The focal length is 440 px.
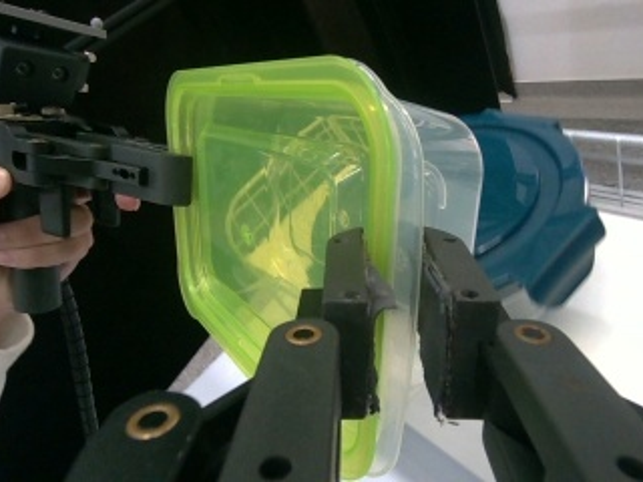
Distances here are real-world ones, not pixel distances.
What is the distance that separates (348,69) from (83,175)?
161 millimetres

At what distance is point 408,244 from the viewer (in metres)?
0.097

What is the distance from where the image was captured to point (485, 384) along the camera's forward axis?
0.238ft

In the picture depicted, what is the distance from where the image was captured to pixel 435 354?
80mm

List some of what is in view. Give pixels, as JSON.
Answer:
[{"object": "container", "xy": [272, 201]}]

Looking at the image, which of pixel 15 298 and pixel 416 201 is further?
pixel 15 298

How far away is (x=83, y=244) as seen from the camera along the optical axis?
0.872ft

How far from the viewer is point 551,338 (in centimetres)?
6.6

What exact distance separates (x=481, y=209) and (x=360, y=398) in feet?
0.535

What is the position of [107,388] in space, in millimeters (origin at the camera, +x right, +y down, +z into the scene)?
(-633, 440, 1346)

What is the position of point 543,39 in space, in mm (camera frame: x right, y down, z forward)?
(880, -801, 1655)

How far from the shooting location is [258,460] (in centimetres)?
4.6

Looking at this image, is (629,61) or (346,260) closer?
(346,260)

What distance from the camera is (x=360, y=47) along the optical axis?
1473 millimetres

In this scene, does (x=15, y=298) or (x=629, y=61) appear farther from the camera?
(x=629, y=61)

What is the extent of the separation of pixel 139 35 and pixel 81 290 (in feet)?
2.205

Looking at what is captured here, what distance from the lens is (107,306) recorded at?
50.23 inches

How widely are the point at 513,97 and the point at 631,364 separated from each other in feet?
5.854
